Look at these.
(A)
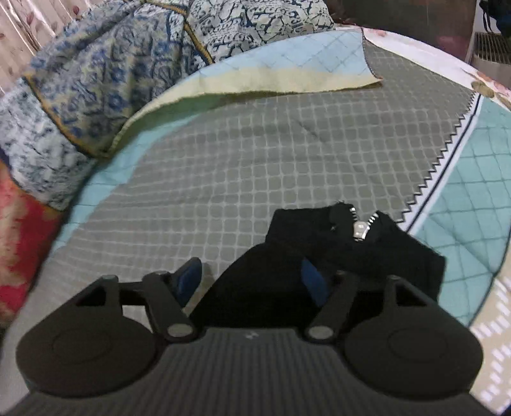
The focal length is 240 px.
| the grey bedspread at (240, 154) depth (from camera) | 9.8 inches |
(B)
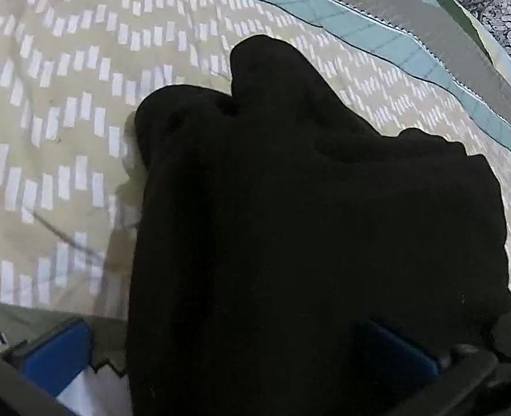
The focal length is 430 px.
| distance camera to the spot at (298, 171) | 5.7 inches |
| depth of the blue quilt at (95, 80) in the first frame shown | 9.3 inches |
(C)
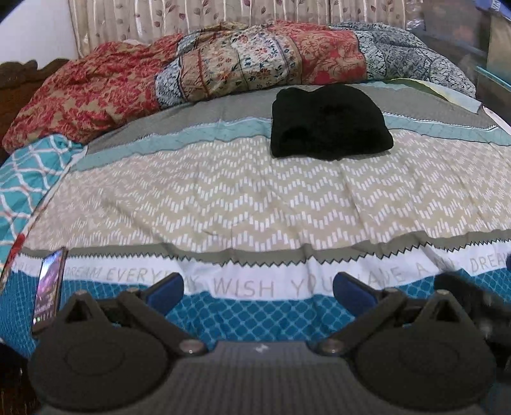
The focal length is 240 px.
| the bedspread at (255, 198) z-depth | 12.4 inches |
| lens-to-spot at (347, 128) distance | 13.1 inches |
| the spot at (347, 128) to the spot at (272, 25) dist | 29.3 inches |
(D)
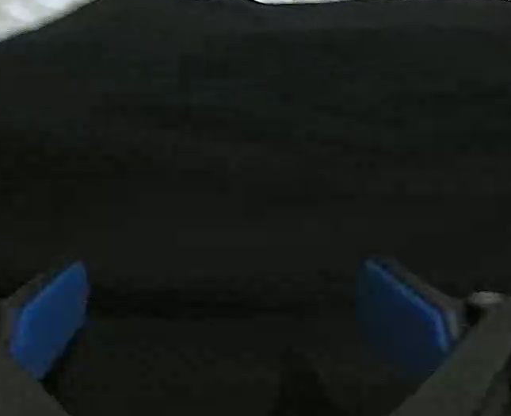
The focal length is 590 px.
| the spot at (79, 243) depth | 7.7 inches |
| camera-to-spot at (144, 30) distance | 9.6 inches |
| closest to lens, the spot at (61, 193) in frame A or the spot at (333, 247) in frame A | The spot at (333, 247) in frame A |
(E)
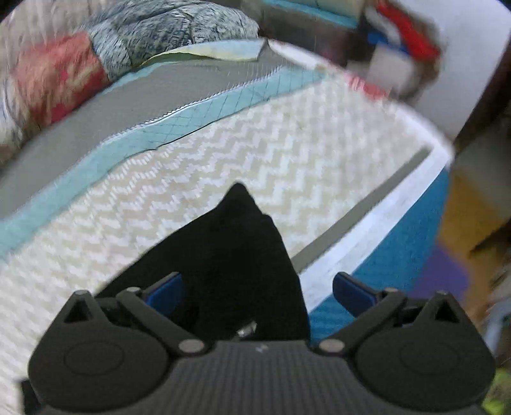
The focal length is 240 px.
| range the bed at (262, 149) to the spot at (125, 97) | 14.4 inches |
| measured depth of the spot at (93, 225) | 10.6 inches |
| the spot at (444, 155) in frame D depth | 9.9 inches |
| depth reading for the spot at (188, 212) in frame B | 5.3 inches |
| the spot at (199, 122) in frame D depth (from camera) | 9.0 inches |
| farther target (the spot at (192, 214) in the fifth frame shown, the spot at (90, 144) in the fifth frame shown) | The spot at (90, 144) in the fifth frame shown |
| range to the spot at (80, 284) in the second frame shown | 5.0 inches |
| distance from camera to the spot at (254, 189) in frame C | 12.8 inches |
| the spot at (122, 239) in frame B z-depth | 5.7 inches |
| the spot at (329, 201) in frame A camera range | 7.7 inches |
